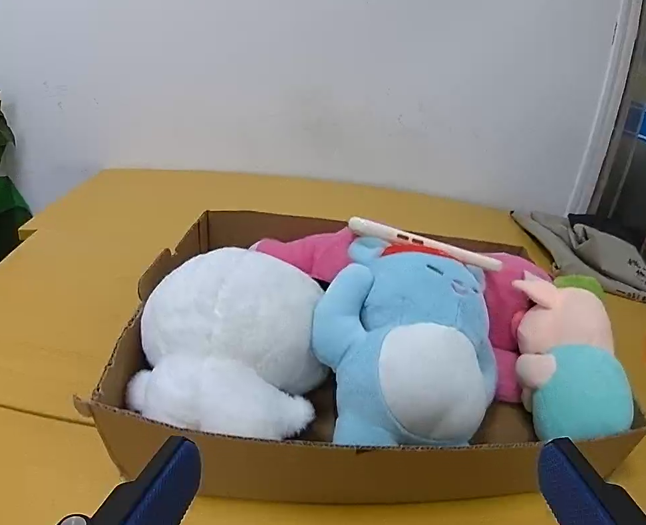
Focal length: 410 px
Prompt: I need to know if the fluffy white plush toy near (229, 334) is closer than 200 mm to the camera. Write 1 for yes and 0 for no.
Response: 0

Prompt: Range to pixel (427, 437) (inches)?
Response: 9.7 in

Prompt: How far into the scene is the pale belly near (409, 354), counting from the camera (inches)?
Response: 9.8 in

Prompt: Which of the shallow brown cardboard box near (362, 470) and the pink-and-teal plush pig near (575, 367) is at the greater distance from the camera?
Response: the pink-and-teal plush pig

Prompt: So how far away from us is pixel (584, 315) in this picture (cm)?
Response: 30.3 cm

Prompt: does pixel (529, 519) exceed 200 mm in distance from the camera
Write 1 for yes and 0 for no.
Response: 1

